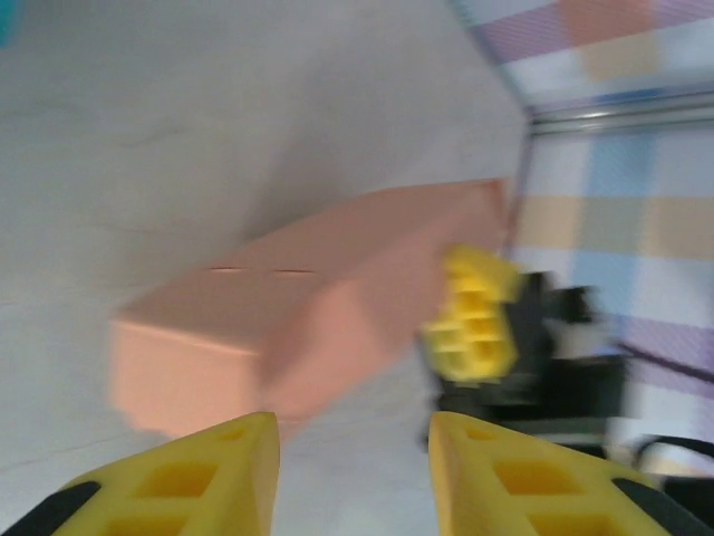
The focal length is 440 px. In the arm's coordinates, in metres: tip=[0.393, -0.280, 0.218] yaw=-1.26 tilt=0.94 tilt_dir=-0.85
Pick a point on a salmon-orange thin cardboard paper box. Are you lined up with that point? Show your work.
Salmon-orange thin cardboard paper box: pixel (276, 328)
Where the gripper would land, going straight down: (41, 310)
Offset right in the image ≈ 0.027 m
Offset up in the image ≈ 0.008 m, ignoring height (the point only appears below the landing spot because of the viewpoint)
Image right, in the arm's axes = (cos(yaw), sin(yaw)) = (cos(-1.26), sin(-1.26)) = (0.306, -0.952)
Image up, in the arm's axes = (-sin(yaw), cos(yaw)) = (0.952, 0.306)
Move = offset right × image right + offset up × image up = 0.027 × (0.306, -0.952) + 0.008 × (0.952, 0.306) = (0.016, -0.023) m
New position = tip + move = (0.393, -0.280) + (0.016, -0.023) = (0.409, -0.303) m
Length of the move = √(0.016² + (-0.023)²) = 0.028 m
Lined up (within 0.02 m)? 0.028 ≥ 0.02, so no
